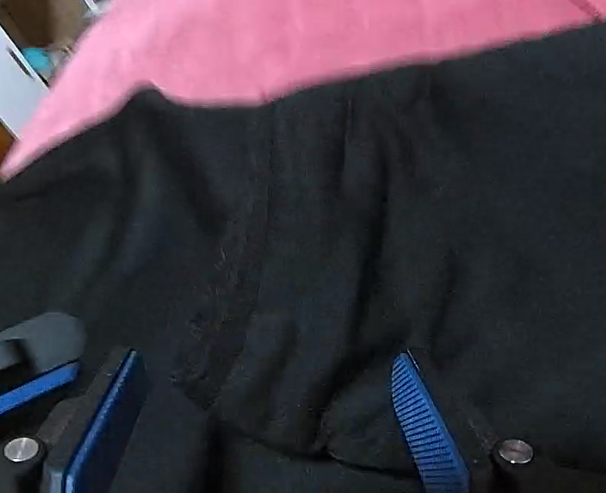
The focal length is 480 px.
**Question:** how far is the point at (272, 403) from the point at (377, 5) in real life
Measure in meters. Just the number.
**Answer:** 0.293

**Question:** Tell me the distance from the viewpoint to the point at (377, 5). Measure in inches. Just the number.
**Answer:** 12.7

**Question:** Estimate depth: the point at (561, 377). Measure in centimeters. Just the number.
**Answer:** 13.1

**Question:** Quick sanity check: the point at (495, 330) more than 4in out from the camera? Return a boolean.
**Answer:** true

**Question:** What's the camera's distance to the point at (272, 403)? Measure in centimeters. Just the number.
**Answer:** 15.9

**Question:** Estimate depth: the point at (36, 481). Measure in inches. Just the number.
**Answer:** 2.6

